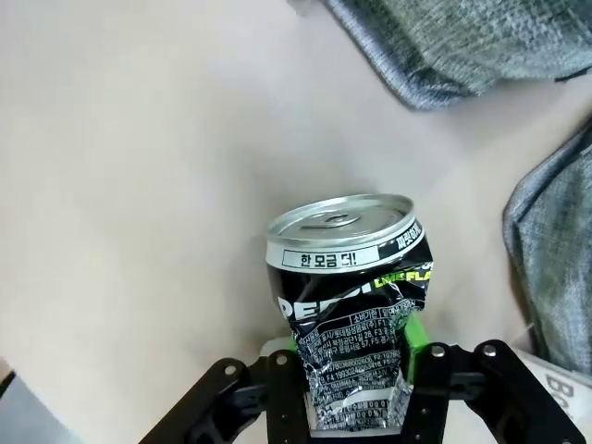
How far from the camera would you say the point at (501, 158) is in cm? 15.0cm
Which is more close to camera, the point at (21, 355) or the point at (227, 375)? The point at (227, 375)
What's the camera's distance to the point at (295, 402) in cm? 9.0cm
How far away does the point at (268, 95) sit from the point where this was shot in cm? 14.1cm
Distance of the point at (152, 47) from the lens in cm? 13.2cm
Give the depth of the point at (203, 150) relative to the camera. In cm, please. 14.6cm
